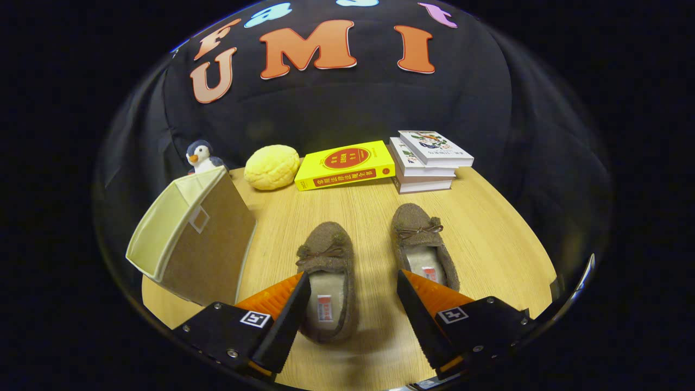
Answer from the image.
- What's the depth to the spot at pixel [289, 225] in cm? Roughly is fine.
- 37 cm
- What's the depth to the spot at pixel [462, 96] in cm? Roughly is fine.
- 54 cm
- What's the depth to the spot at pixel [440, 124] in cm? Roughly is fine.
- 64 cm
